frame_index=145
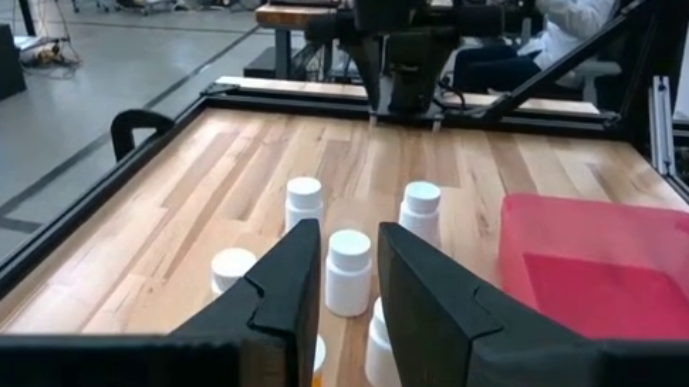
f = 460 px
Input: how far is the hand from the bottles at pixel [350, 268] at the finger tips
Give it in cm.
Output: Around 28.4 centimeters.
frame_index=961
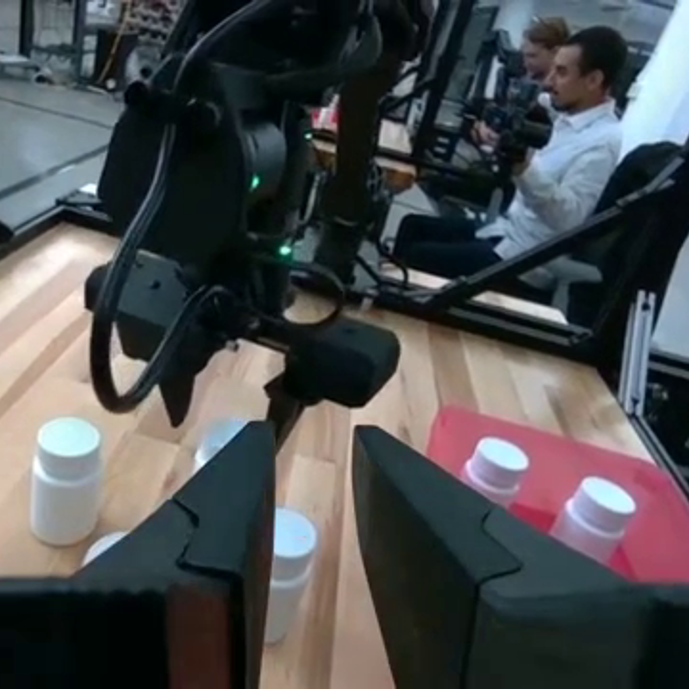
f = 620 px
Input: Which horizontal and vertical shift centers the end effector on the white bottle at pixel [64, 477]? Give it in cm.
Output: Left 12.5 centimeters; down 13.3 centimeters.
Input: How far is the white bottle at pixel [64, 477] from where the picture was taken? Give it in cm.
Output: Around 35.1 centimeters.
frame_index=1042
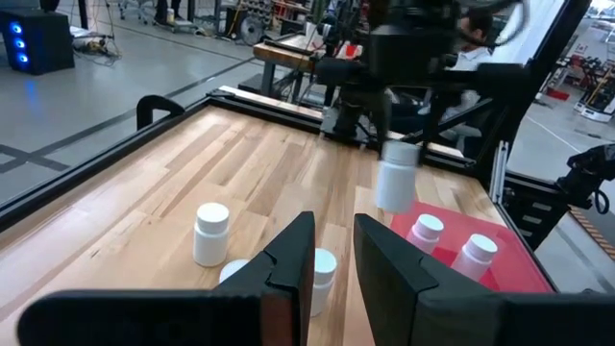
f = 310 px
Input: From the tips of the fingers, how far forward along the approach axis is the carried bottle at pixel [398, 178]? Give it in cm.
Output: Around 19.9 centimeters.
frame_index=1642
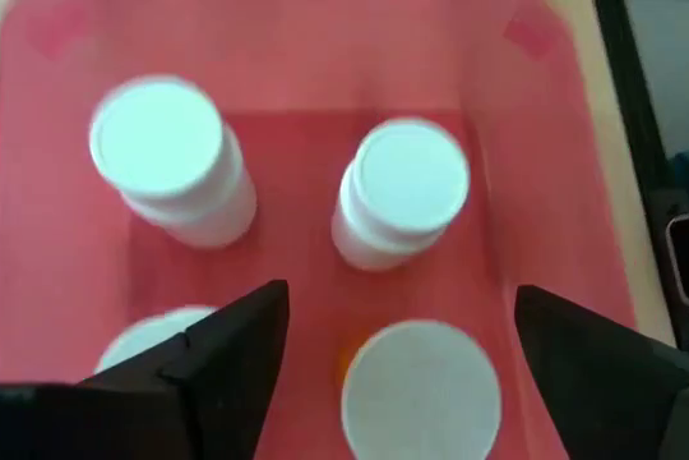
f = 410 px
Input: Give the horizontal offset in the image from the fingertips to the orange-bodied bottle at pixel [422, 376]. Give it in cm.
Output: Right 0.4 centimeters.
